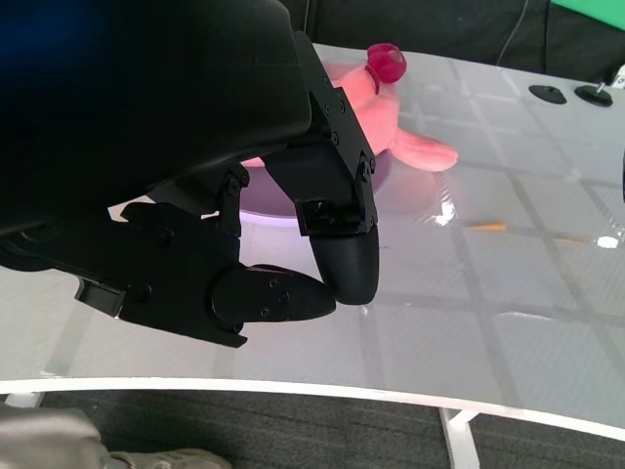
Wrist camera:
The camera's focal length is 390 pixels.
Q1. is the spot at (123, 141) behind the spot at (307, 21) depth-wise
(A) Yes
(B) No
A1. B

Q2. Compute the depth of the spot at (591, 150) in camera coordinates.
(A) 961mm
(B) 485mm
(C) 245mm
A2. B

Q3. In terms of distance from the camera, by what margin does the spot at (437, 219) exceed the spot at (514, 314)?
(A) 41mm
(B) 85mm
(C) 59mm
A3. C

